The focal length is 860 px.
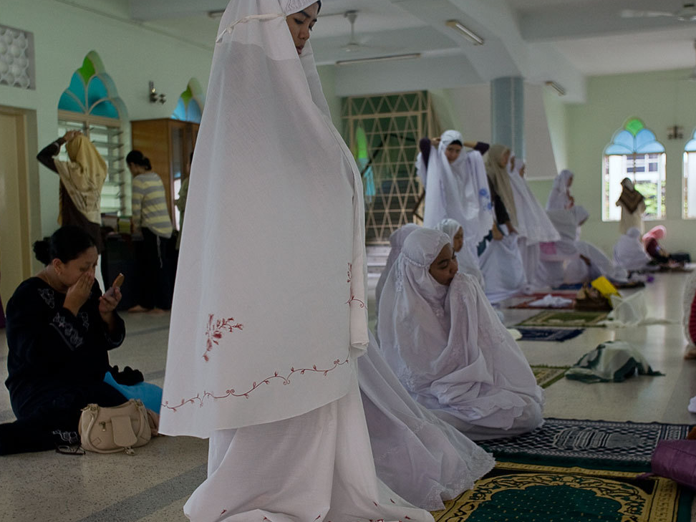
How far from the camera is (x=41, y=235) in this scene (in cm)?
806

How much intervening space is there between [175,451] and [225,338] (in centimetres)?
132

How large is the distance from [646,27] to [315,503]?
998 cm

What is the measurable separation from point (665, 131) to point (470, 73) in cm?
528

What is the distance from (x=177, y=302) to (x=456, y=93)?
13964mm

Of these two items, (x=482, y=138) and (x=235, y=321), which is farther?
(x=482, y=138)

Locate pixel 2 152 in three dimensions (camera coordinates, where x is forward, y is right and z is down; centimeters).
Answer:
(790, -317, -99)

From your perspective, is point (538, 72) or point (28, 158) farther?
point (538, 72)

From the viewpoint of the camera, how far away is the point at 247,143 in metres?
2.15

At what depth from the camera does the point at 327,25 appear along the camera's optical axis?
1127cm

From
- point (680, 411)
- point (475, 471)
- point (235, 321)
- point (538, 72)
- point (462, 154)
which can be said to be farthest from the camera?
point (538, 72)

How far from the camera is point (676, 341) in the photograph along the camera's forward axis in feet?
18.6

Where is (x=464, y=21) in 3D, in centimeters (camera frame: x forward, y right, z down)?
(955, 128, -263)

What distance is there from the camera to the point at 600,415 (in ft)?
12.0

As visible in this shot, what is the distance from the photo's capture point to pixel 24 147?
801 cm

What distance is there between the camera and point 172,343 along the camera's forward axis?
2.18 m

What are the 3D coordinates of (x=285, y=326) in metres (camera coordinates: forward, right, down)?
(2.13, -0.16, 0.16)

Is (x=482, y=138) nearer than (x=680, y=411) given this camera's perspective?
No

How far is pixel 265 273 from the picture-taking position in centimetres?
212

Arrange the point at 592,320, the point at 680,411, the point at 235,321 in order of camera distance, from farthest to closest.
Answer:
the point at 592,320 → the point at 680,411 → the point at 235,321

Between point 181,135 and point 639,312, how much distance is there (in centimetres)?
505

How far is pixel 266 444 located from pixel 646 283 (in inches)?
356

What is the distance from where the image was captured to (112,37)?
886 cm
